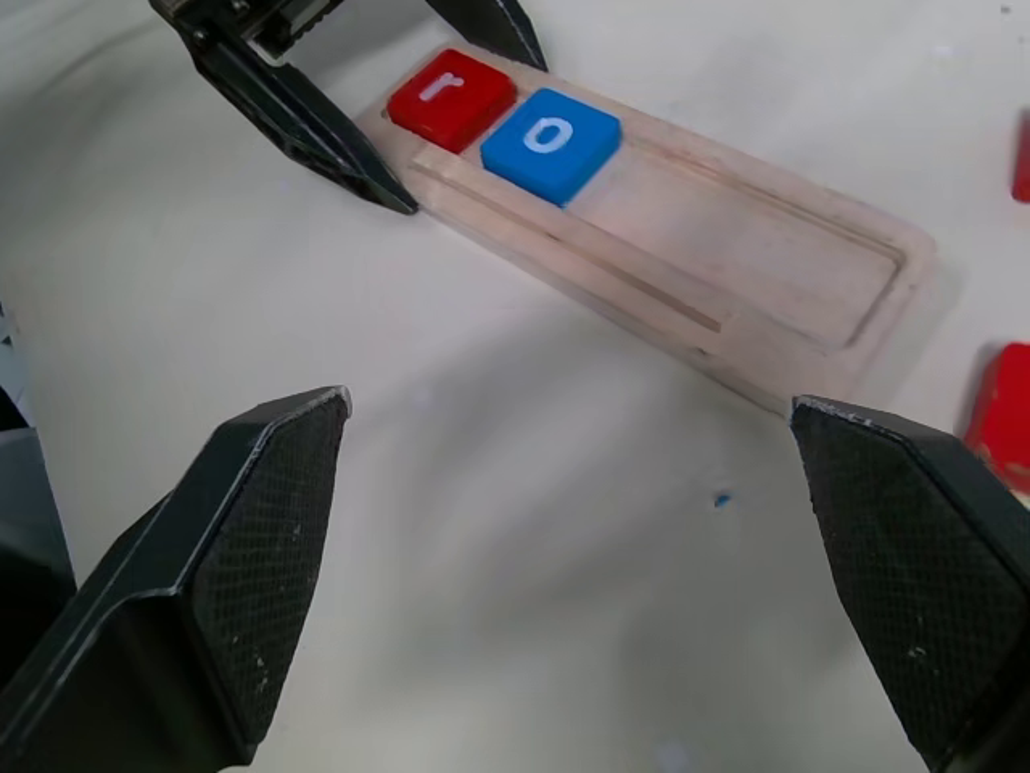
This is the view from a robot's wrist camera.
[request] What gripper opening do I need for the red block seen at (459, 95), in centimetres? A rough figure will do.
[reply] 3 centimetres
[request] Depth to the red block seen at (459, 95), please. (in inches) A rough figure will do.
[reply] 8 inches
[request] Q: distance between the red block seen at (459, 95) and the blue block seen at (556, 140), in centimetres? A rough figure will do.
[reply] 4 centimetres
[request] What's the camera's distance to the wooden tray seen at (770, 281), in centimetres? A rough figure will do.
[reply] 16 centimetres
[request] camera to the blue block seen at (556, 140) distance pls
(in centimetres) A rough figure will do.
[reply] 19 centimetres
